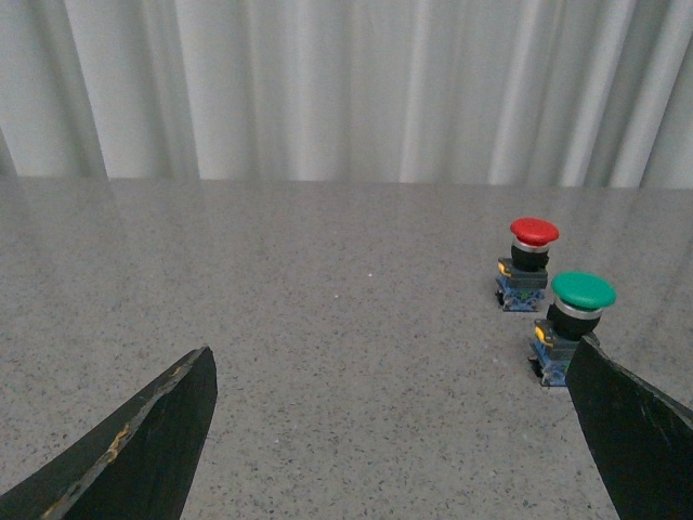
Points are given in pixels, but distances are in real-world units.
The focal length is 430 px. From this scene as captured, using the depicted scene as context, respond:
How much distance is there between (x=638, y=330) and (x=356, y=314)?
23.4 cm

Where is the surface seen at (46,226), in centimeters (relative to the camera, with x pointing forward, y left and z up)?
(51.0, 35.7, 4.7)

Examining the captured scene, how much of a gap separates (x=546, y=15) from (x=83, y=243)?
639 mm

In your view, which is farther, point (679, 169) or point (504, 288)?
point (679, 169)

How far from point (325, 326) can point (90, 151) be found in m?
0.56

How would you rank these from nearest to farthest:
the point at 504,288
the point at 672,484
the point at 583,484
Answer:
1. the point at 672,484
2. the point at 583,484
3. the point at 504,288

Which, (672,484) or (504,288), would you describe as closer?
(672,484)

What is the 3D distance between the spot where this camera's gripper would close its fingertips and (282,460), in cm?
17.5

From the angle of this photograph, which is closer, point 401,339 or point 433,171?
point 401,339

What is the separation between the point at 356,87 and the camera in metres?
0.63

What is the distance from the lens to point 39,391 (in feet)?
0.94

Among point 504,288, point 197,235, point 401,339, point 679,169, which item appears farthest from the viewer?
point 679,169

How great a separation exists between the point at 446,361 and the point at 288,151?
45.2 cm

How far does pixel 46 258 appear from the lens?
0.45m

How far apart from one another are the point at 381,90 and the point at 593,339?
1.540 ft

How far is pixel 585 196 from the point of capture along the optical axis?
0.63 metres

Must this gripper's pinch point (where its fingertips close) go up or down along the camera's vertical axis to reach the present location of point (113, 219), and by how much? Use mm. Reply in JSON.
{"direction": "up", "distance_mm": 80}

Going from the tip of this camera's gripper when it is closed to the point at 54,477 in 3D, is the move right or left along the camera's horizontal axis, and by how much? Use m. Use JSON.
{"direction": "left", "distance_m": 0.051}

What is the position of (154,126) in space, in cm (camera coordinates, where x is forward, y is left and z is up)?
(65.9, 29.4, 21.5)

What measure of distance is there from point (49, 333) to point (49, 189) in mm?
376

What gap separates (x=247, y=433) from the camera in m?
0.26

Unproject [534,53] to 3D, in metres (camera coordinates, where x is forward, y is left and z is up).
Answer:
(0.585, -0.257, 0.290)

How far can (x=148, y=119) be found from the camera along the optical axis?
650 millimetres

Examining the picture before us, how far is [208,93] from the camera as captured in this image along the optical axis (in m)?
0.62

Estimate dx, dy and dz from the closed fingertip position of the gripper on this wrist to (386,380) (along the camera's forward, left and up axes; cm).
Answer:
(20.0, -1.9, -5.8)

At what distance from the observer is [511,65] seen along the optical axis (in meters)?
0.60

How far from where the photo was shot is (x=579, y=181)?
0.67 m
